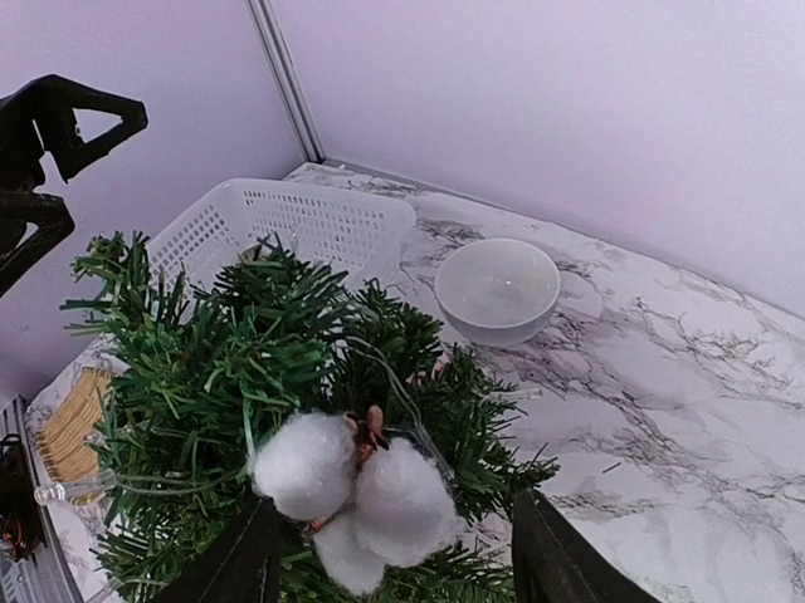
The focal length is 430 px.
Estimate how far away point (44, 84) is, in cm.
17.1
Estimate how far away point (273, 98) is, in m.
0.731
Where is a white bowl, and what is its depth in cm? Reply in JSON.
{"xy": [496, 283], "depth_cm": 43.8}
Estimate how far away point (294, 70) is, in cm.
69.8
